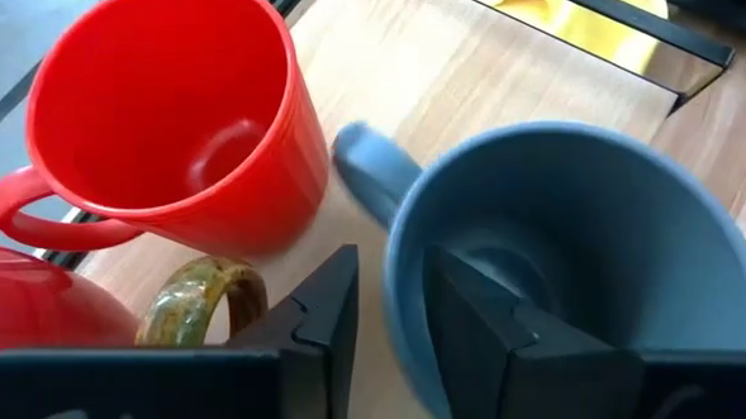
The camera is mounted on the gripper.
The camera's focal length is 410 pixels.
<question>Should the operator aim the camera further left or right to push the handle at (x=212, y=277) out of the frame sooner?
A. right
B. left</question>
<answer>A</answer>
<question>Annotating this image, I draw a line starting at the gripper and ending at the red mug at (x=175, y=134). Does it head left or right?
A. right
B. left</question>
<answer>B</answer>
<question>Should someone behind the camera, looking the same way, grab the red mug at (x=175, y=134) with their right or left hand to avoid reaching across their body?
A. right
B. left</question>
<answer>B</answer>
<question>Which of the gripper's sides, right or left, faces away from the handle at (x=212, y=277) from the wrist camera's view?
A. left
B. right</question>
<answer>B</answer>
